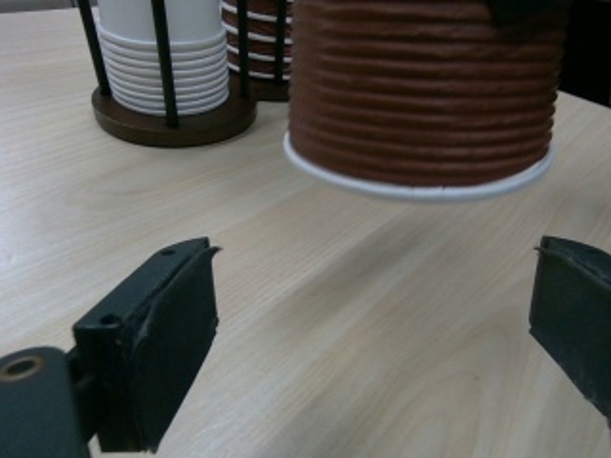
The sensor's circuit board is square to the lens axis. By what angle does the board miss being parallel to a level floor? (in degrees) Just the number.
50
